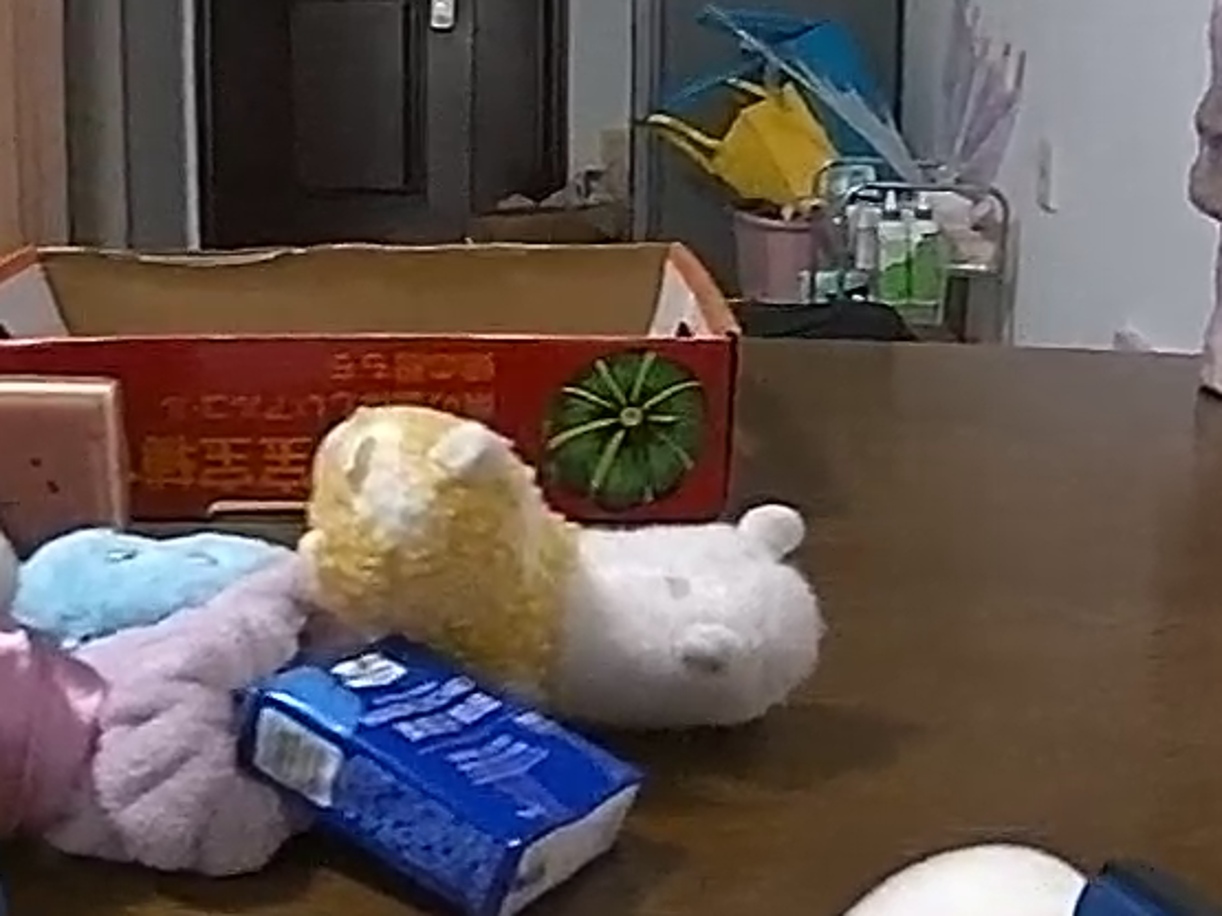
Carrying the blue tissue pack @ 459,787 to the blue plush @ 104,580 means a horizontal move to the left in the frame.
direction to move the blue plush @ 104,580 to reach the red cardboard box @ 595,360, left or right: right
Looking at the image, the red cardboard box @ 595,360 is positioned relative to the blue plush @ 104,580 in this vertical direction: up.
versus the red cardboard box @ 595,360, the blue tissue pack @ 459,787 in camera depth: closer
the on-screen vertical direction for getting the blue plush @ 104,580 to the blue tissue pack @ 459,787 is down
